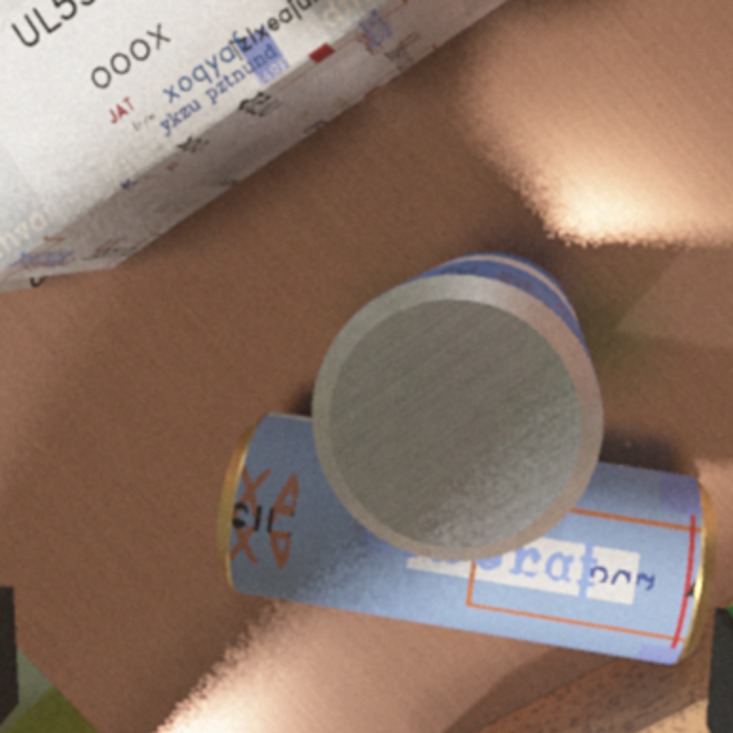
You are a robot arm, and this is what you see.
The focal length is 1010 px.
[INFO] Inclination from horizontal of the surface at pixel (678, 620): 12°
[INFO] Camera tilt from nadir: 13°
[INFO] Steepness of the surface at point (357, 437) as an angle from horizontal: 0°
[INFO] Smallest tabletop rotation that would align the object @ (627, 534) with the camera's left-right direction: 7°
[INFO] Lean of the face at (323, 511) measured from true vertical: 72°
